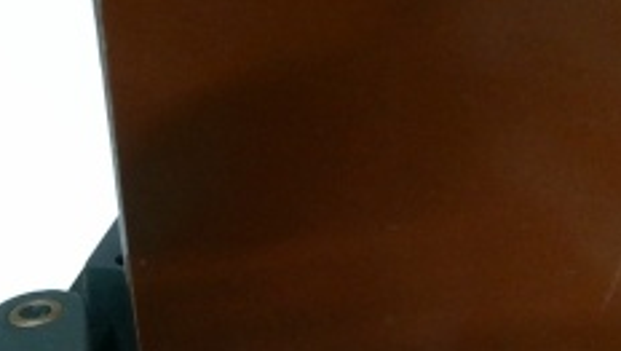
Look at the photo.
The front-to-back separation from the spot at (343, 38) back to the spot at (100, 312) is 3.2 centimetres.
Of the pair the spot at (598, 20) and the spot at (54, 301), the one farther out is the spot at (54, 301).
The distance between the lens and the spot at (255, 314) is 6.1 centimetres.
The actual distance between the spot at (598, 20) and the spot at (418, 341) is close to 3.7 centimetres.
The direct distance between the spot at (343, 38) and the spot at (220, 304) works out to 3.0 centimetres.
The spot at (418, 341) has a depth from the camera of 6.4 centimetres.
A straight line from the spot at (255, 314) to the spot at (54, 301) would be 3.1 centimetres long.
